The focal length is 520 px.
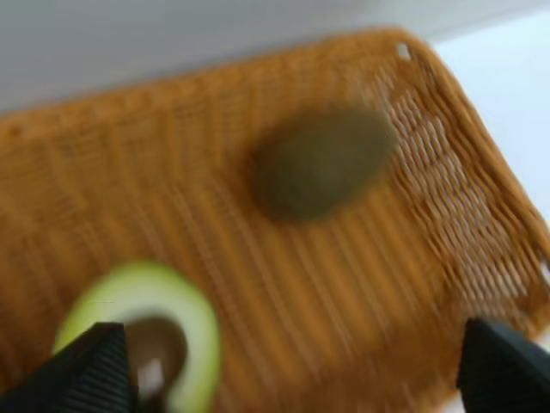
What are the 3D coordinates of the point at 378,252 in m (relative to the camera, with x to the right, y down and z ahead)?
(0.057, 0.025, 0.301)

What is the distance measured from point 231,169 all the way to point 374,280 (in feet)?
0.334

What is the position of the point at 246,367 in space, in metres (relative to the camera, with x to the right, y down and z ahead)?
(-0.016, 0.076, 0.252)

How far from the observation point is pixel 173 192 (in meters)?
0.270

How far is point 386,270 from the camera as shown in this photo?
0.298 meters

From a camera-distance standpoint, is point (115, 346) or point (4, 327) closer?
point (115, 346)

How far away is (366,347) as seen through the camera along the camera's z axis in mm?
278

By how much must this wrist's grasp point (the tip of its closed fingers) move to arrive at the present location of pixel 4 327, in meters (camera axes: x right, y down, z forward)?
(-0.119, 0.019, 0.097)

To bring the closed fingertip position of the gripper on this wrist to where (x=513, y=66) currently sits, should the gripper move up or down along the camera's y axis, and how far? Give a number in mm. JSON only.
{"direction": "up", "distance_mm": 142}

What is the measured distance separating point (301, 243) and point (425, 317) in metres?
0.085

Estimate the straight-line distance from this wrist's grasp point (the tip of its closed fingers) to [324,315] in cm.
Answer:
15.4

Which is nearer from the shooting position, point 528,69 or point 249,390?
point 249,390

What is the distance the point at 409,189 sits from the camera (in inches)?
12.74

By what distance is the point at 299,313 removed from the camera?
269 millimetres

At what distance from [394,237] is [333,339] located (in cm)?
7.7

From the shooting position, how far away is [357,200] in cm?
30.9

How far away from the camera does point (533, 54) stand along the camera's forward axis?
0.428 meters

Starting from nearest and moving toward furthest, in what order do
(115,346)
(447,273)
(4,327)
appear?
(115,346) < (4,327) < (447,273)

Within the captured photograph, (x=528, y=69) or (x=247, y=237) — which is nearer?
(x=247, y=237)

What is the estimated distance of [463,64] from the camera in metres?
0.390

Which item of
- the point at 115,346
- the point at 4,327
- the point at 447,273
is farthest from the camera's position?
the point at 447,273

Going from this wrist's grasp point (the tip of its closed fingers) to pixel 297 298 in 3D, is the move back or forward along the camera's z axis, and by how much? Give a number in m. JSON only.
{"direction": "forward", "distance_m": 0.151}

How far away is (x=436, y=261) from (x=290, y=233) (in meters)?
0.096

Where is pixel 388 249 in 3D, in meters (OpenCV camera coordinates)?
(0.063, 0.024, 0.306)

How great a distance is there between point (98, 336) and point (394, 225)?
233 millimetres

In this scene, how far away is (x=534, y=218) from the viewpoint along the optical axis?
0.283m

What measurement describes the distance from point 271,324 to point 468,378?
0.506 ft
